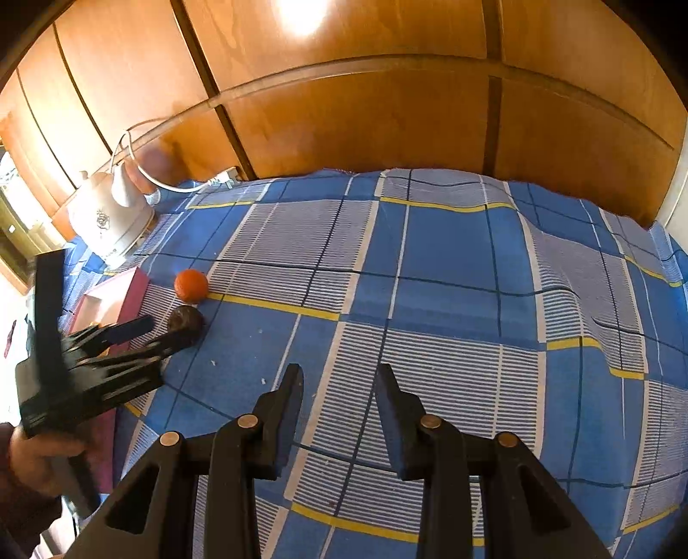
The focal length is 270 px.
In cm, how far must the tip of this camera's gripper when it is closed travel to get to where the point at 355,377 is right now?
6.9

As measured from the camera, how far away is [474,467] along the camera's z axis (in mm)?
64

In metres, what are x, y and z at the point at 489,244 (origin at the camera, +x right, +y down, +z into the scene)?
(0.152, -0.056, 0.231)

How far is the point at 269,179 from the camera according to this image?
38.7 centimetres

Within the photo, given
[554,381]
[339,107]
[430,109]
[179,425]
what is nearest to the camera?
[554,381]

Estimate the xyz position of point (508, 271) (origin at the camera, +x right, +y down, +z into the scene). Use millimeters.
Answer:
(159, -26, 209)

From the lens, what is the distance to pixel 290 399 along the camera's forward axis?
0.093 metres

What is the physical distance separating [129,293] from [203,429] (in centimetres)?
21.0

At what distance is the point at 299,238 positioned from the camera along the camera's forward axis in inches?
11.40

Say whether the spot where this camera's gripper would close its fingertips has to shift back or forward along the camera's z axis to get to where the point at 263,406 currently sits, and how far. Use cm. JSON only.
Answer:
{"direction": "back", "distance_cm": 4.3}

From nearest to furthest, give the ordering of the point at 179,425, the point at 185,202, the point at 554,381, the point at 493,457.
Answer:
the point at 493,457 → the point at 554,381 → the point at 179,425 → the point at 185,202

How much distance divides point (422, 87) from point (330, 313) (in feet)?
0.957

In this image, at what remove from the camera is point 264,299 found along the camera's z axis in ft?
0.824

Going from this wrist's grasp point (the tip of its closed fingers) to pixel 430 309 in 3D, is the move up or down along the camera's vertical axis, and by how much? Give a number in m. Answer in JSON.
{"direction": "up", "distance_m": 0.029}

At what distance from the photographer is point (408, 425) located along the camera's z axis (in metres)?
0.079

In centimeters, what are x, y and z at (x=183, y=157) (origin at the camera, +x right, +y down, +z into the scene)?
(-30.3, -27.8, 39.6)

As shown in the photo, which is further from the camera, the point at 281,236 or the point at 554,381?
the point at 281,236

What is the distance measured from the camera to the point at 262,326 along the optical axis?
235mm

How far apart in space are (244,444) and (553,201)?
0.405m

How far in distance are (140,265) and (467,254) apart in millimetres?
456

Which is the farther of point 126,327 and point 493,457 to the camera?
point 126,327

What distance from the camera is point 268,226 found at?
1.031ft

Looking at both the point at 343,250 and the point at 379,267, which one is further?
the point at 343,250

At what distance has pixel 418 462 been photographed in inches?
2.60

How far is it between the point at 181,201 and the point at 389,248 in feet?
1.407

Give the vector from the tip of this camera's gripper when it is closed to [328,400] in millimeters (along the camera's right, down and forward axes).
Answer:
(-9, 39, 58)

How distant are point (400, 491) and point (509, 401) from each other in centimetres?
10.2
